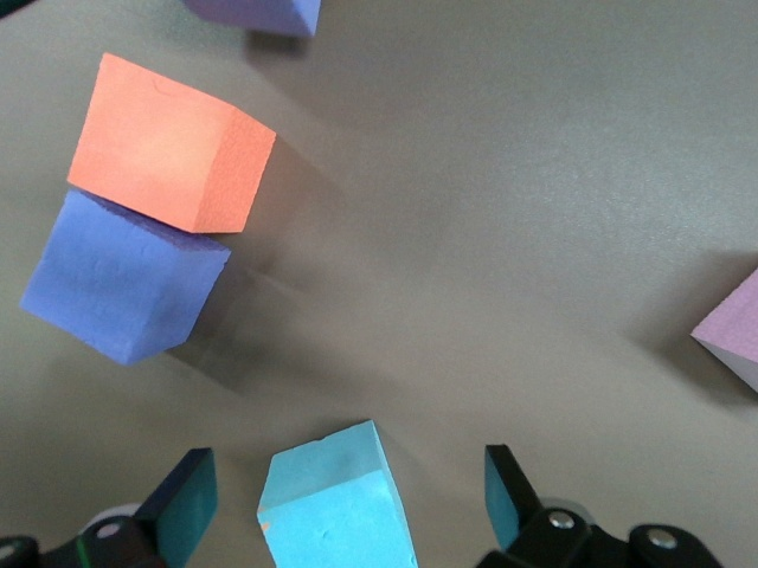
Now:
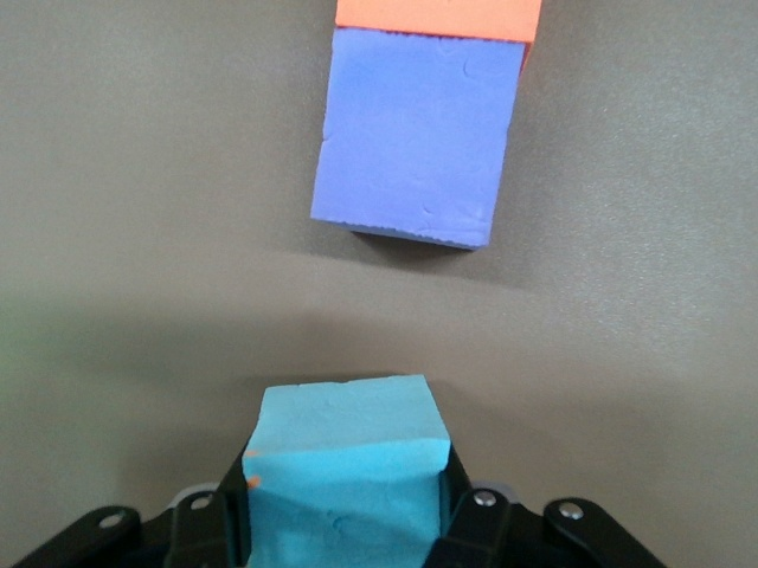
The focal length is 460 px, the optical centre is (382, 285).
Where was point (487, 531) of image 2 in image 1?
on the gripper
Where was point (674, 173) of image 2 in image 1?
[324, 338]
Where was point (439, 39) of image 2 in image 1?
[126, 228]
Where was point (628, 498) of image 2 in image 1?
[245, 547]
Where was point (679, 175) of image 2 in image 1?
[326, 340]
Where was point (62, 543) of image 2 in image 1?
on the gripper
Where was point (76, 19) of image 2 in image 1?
out of view
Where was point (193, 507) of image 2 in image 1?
on the gripper
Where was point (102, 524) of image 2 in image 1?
on the gripper
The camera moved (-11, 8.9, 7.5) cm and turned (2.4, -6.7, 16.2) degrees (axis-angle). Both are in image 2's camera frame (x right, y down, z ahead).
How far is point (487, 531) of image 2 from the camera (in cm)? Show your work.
Same point in image 1: it moves with the camera, so can't triangulate
Depth by eye ~ 9.8 cm
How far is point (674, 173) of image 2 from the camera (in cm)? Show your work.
Same point in image 1: (324, 338)
Lens distortion: small
Without the rotation = (324, 338) rotated by (-2.4, 6.7, -16.2) degrees = (397, 364)
Shift in x = 397 - 674 = -277 px
Pixels from centre = 397 - 382 = 15 px
Depth = (focal length * move right - pixels from centre * move ahead) / shift = (460 * (-11) - 15 * 7.5) / (-277) = (-5060 - 112.5) / (-277) = -5172.5 / (-277) = 18.7 cm
